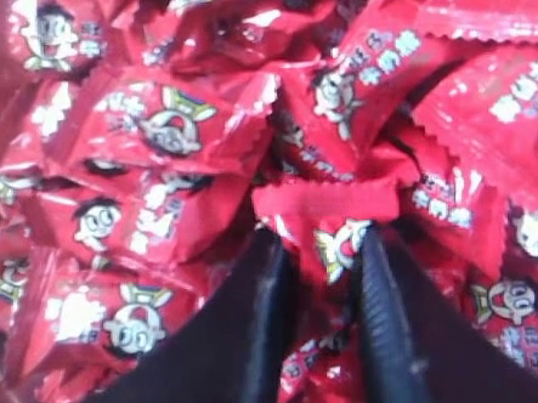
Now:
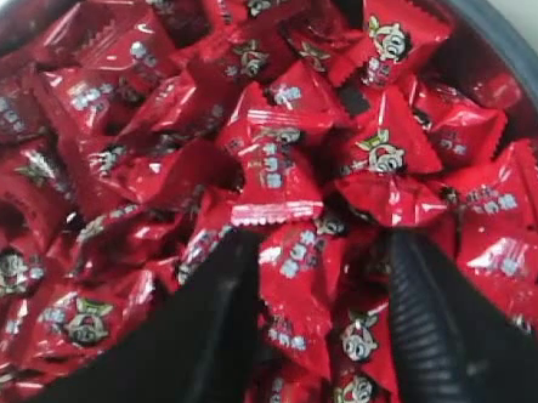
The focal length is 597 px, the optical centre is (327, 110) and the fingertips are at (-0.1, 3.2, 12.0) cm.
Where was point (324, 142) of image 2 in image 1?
out of view
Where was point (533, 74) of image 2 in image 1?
out of view
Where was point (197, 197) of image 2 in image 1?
out of view
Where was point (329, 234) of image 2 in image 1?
out of view
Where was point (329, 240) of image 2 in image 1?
out of view
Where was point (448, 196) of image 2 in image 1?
out of view
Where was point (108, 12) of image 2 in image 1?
out of view
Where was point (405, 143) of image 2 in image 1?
out of view
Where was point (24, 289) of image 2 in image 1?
[68, 67]
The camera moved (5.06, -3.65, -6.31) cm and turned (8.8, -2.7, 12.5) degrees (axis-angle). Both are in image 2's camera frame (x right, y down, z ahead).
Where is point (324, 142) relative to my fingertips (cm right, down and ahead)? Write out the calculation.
In image 1: out of view, so can't triangulate
Depth ~ 19.4 cm
Right of the camera = (x - centre x) * depth / focal length = (324 - 327) * 19.4 / 597 = -0.1 cm
Down from the camera = (y - centre y) * depth / focal length = (142 - 110) * 19.4 / 597 = 1.0 cm
Offset = (right, down, depth) - fingertips = (-0.1, 1.0, 19.4) - (-0.1, 3.2, 12.0) = (0.0, -2.2, 7.4) cm
Between the fingers? no
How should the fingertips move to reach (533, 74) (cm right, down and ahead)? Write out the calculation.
In image 1: out of view, so can't triangulate
Depth ~ 16.9 cm
Right of the camera = (x - centre x) * depth / focal length = (533 - 327) * 16.9 / 597 = 5.8 cm
Down from the camera = (y - centre y) * depth / focal length = (74 - 110) * 16.9 / 597 = -1.0 cm
Offset = (right, down, depth) - fingertips = (5.8, -1.0, 16.9) - (-0.1, 3.2, 12.0) = (5.9, -4.2, 4.9) cm
Between the fingers? no
